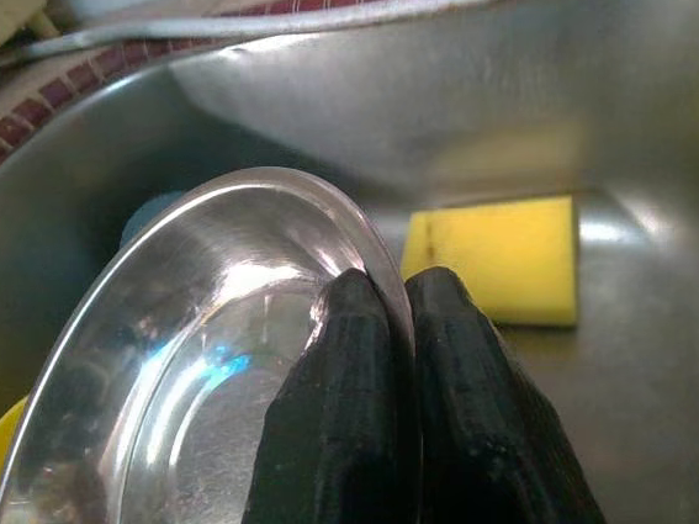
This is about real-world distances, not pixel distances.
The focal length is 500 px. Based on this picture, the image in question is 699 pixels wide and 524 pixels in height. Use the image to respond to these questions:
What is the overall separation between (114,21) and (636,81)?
36.5 cm

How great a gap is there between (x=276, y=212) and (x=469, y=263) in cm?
15.7

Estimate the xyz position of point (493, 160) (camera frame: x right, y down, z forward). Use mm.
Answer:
(79, -55, 269)

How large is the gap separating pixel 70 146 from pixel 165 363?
0.206 metres

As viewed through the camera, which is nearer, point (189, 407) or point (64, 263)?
point (189, 407)

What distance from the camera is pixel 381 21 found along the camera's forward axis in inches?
8.95

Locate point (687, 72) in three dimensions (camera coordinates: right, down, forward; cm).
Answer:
(13.2, -7.4, 19.0)

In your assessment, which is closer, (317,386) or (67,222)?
(317,386)

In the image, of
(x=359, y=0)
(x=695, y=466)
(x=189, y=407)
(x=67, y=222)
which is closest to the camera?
(x=189, y=407)

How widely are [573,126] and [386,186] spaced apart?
0.385 ft

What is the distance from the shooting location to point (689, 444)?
0.663ft

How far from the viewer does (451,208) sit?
0.993 feet

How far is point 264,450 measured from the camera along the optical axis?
2.48 inches

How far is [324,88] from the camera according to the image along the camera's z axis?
274mm

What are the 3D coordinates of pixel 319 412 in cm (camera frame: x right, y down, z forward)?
(-0.4, 1.9, 6.1)

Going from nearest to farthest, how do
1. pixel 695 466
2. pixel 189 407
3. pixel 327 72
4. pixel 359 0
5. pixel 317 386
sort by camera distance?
pixel 317 386, pixel 189 407, pixel 695 466, pixel 359 0, pixel 327 72

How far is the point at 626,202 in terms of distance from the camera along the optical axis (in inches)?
9.92

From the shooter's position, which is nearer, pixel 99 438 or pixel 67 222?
pixel 99 438

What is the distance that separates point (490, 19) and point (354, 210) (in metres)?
0.150

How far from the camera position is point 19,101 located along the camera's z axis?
0.317 meters

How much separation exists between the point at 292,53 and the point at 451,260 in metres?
0.141

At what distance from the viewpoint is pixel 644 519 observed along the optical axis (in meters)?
0.193

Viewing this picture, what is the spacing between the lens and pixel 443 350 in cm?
6.9
